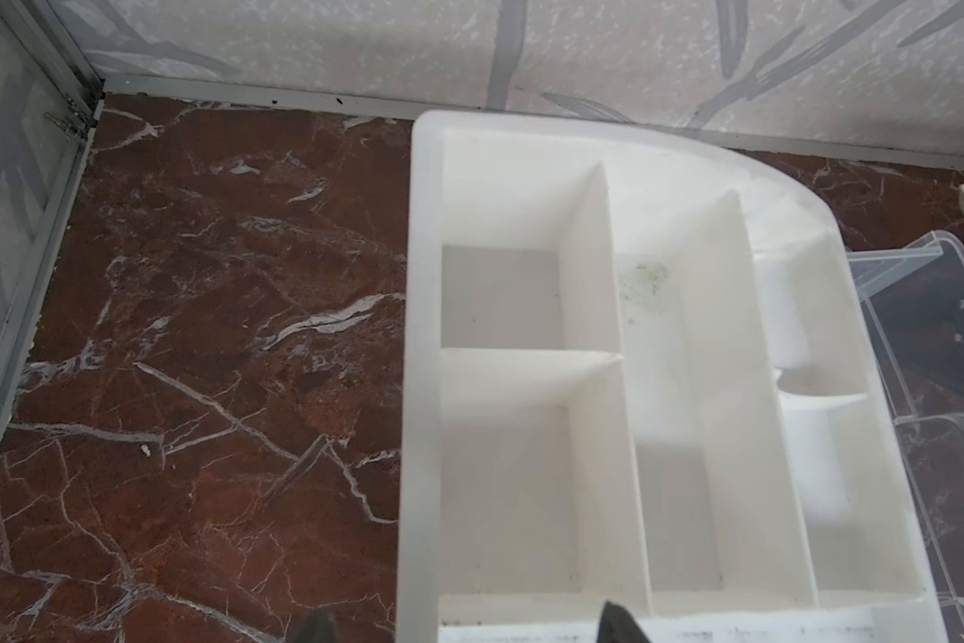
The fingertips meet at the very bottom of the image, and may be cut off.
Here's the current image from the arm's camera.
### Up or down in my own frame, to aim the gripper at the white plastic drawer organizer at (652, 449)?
Down

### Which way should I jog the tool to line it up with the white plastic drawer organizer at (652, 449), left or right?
Right

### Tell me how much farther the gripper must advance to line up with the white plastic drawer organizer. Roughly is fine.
91 mm

